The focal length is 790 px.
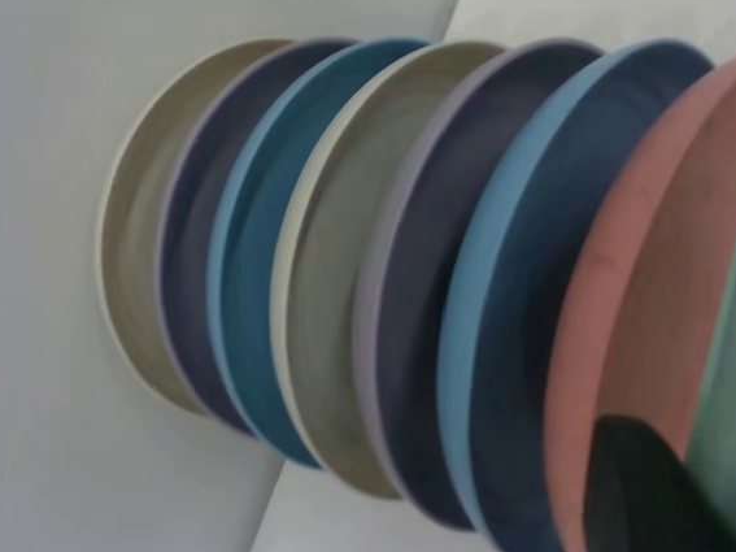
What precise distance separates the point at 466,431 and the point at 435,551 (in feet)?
0.70

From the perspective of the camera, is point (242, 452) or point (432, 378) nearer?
point (432, 378)

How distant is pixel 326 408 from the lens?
31.1 cm

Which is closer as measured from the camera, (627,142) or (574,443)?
(574,443)

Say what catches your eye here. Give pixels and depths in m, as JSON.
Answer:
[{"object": "salmon-pink plate", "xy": [653, 286], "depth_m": 0.269}]

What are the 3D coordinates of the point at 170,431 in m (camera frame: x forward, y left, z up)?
(0.428, 0.106, -0.084)

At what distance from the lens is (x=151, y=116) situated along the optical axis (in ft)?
1.15

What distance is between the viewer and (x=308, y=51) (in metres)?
0.34

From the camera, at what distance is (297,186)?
28.4 cm

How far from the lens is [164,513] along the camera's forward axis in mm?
448

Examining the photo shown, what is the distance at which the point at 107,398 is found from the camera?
0.39m

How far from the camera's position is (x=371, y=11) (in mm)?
430

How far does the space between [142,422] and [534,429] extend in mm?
219

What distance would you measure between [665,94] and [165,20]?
20.5cm

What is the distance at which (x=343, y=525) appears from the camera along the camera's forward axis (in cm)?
46.9

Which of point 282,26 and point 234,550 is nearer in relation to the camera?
point 282,26

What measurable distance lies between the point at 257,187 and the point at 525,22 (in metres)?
0.24

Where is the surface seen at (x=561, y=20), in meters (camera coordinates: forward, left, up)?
(0.459, -0.110, 0.146)
